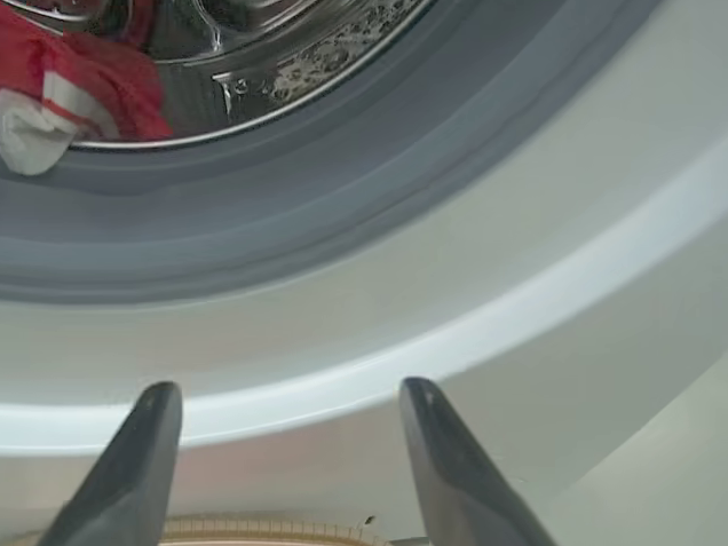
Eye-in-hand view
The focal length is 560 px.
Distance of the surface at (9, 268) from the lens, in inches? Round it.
It's 7 inches away.
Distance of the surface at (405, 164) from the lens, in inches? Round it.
It's 7 inches away.
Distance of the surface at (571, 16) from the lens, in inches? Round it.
It's 6 inches away.
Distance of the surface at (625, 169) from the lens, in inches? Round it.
It's 8 inches away.
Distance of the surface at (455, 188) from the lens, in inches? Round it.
It's 8 inches away.
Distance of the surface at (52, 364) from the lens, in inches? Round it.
It's 8 inches away.
